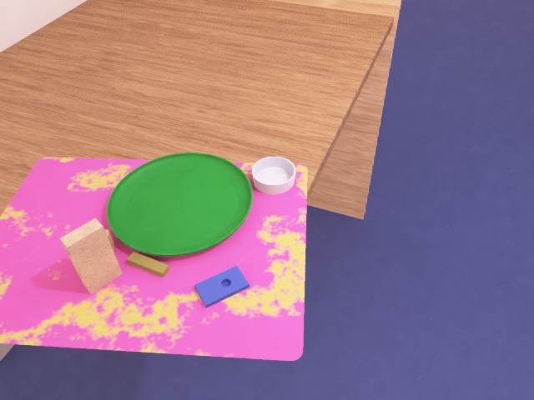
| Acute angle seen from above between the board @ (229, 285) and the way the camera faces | 62 degrees |
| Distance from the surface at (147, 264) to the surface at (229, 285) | 131 mm |
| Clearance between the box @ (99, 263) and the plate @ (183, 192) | 30 mm |
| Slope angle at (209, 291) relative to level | 0 degrees |
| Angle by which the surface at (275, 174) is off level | 0 degrees |
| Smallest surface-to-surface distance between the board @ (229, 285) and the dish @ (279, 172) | 167 mm |
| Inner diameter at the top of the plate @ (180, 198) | 241 mm |
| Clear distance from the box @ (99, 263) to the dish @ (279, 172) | 270 mm |
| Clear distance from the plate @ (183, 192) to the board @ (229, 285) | 46 mm |
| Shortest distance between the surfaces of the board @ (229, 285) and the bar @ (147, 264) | 52 mm |
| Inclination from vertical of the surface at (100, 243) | 0 degrees |
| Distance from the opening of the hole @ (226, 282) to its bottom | 7 mm |
